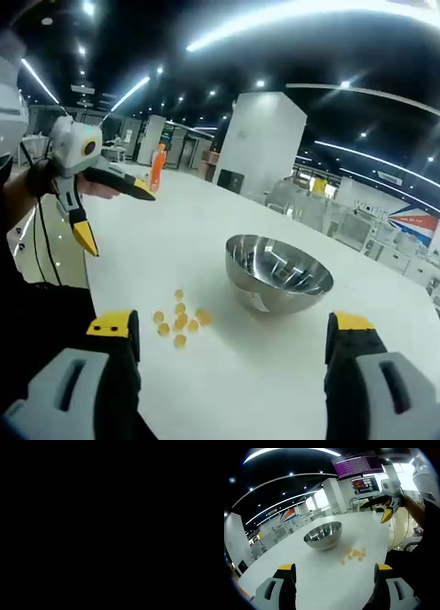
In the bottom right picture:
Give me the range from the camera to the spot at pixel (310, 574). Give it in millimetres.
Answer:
About 223 millimetres
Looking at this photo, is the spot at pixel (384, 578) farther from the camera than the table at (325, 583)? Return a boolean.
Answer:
False
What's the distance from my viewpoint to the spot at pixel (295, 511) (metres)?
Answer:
About 5.813 metres
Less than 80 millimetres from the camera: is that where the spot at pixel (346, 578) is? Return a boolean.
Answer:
False
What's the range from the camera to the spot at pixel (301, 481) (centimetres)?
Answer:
About 302.5 centimetres
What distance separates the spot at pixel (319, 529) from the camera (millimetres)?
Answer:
About 418 millimetres
